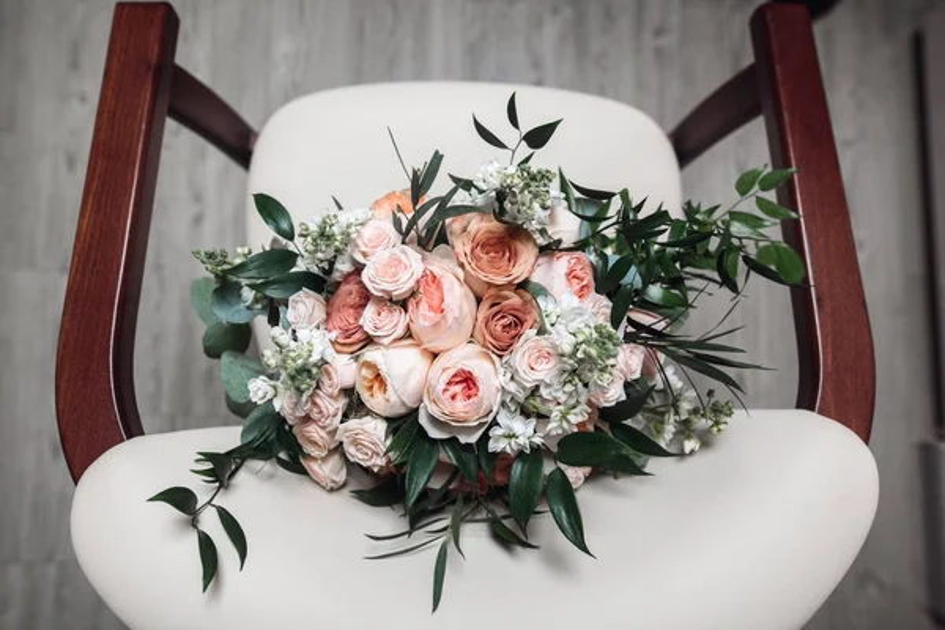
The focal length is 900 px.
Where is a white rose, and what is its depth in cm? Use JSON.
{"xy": [392, 273], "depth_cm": 60.4}
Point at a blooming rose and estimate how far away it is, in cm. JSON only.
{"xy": [441, 304], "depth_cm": 60.0}
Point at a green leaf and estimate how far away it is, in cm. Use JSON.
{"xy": [597, 452], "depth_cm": 56.9}
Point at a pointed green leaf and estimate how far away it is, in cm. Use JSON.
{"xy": [566, 509], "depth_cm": 56.7}
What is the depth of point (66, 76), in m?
1.217
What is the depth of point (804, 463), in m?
0.585
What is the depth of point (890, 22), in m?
1.281
